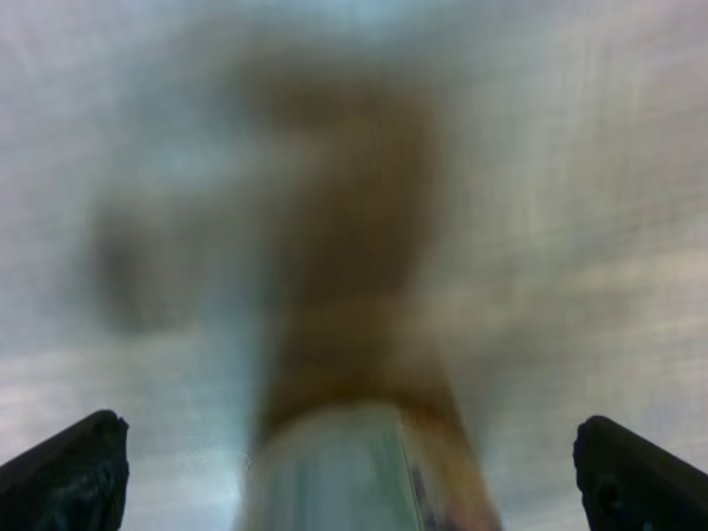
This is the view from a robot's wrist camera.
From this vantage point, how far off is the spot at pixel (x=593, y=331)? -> In camera coordinates, the spot at pixel (x=593, y=331) has a depth of 124 millimetres.
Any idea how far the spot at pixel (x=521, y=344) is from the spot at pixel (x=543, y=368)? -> Measured in 3D, the distance from the spot at pixel (x=521, y=344) to the spot at pixel (x=543, y=368) is 10 millimetres.
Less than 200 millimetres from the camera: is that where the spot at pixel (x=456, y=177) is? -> Yes
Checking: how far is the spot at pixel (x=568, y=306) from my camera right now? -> Along the camera's viewing axis, the spot at pixel (x=568, y=306) is 120 millimetres out.
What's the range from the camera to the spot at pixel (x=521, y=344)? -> The spot at pixel (x=521, y=344) has a depth from the camera of 123 millimetres.
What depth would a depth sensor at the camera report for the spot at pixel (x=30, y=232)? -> Seen from the camera, the spot at pixel (x=30, y=232) lies at a depth of 105 millimetres.
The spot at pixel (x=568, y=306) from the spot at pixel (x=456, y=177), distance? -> The vector from the spot at pixel (x=568, y=306) to the spot at pixel (x=456, y=177) has a length of 46 millimetres.
